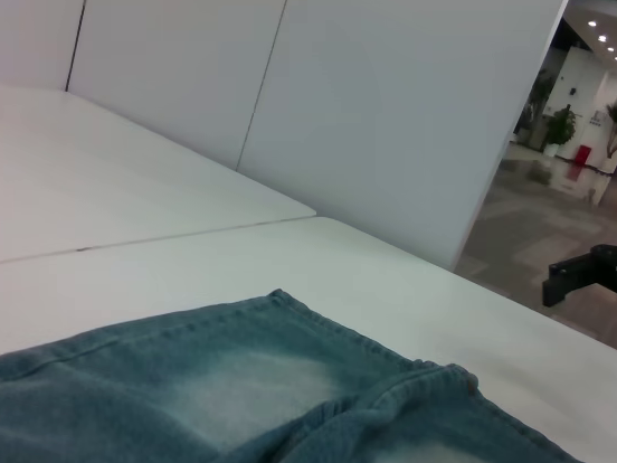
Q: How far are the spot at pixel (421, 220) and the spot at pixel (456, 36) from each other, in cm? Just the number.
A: 25.9
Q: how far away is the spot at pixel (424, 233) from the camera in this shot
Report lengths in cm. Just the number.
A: 99.9
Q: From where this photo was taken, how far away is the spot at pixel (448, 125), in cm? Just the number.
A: 96.8
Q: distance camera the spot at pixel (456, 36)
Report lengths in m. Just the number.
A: 0.950
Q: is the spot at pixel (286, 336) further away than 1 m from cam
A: no
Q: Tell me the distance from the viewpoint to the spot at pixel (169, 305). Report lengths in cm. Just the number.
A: 57.8
